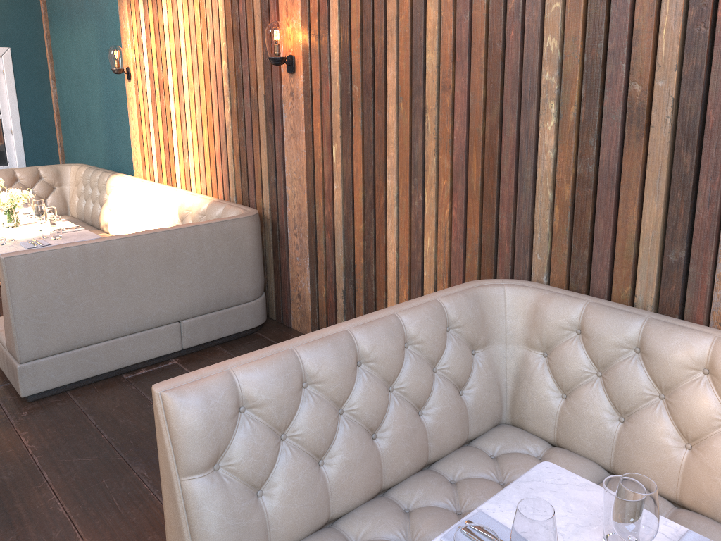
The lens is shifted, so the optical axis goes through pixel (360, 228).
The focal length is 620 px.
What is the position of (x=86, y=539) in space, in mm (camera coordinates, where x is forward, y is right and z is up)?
(2435, -1072, -1214)

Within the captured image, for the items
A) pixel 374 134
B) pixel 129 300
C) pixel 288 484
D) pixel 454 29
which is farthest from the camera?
pixel 129 300

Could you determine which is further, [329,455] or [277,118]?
[277,118]

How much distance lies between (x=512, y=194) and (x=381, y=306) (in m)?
1.19

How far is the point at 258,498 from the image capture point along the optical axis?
1.93 m

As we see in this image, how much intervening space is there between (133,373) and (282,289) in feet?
3.82

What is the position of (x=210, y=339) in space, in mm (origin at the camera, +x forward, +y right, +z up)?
(4165, -1000, -745)

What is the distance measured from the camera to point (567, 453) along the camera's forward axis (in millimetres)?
2413

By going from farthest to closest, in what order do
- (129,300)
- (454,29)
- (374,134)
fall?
1. (129,300)
2. (374,134)
3. (454,29)

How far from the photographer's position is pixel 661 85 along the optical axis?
2286 millimetres

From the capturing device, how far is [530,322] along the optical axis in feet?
8.62

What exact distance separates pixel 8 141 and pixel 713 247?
26.6 feet

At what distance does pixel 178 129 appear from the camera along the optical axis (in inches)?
212

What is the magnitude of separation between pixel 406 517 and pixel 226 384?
0.78m

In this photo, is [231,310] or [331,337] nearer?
[331,337]

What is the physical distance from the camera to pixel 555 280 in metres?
2.76

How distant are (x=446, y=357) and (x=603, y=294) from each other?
720mm

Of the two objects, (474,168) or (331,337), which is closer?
(331,337)

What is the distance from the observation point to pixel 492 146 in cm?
290

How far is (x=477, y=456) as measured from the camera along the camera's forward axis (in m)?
2.40

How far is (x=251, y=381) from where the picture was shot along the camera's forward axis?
6.37ft

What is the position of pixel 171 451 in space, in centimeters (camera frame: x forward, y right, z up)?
(181, -55, -65)

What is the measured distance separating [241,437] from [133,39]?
4.92m
